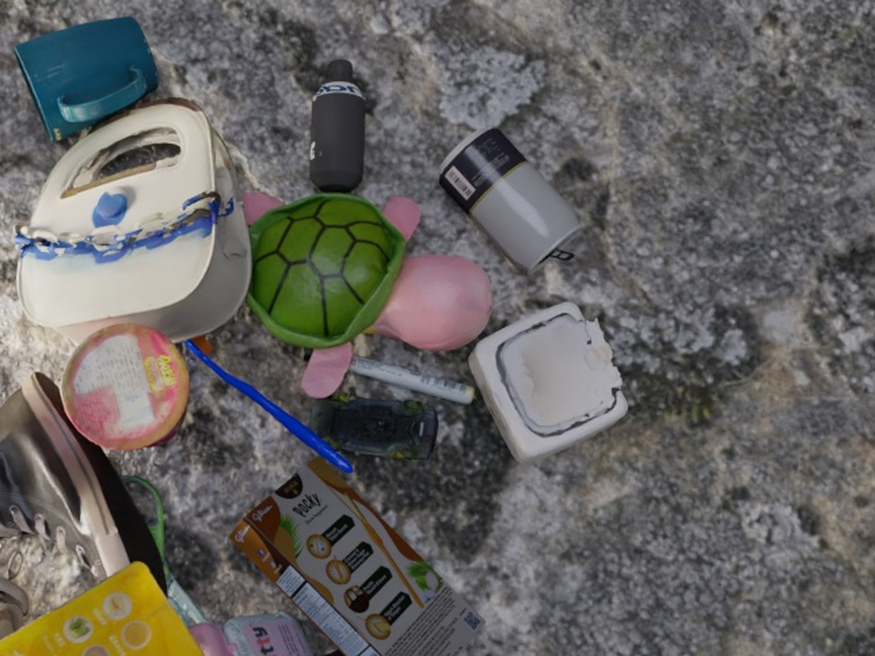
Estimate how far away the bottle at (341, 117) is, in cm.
104.1
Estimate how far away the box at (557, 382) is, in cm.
98.5
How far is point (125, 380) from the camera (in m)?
0.938
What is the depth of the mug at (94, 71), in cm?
103.4
